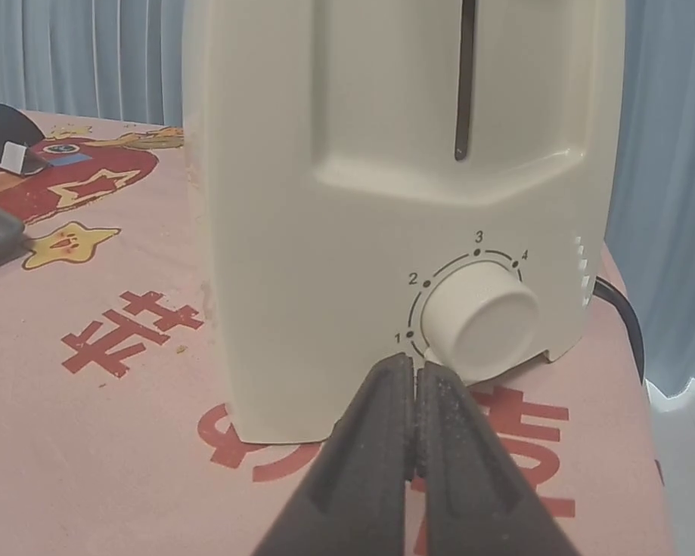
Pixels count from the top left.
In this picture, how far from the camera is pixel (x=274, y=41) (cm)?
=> 6.5
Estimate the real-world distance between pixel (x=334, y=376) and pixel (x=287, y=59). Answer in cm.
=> 7.7
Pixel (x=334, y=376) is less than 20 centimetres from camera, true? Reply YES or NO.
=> YES.
